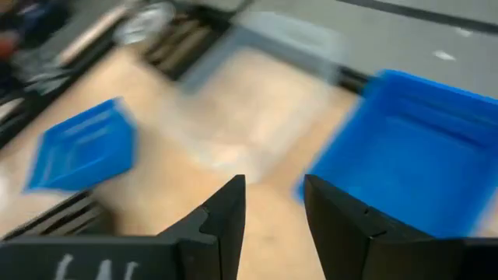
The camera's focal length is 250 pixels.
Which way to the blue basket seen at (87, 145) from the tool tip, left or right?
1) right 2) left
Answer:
2) left
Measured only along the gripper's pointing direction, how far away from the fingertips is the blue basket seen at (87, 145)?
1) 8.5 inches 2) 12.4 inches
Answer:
2) 12.4 inches
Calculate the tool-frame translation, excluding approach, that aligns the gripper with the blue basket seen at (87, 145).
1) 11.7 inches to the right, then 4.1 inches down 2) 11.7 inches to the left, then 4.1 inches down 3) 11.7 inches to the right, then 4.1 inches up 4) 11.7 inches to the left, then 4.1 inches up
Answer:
2) 11.7 inches to the left, then 4.1 inches down
